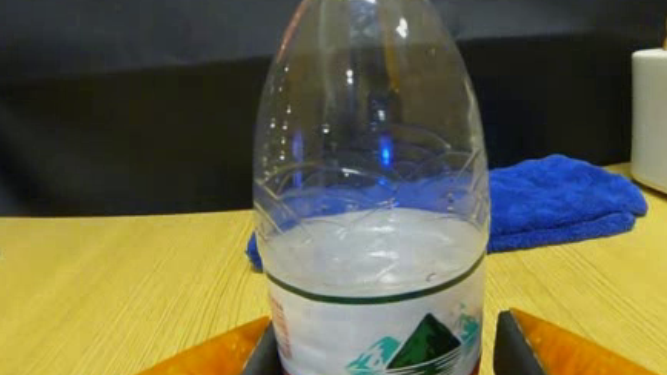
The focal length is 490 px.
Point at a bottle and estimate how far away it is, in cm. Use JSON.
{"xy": [369, 117], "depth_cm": 9.7}
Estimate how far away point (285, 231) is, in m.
0.100
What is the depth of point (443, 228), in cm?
10.0
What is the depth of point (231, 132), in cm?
46.6
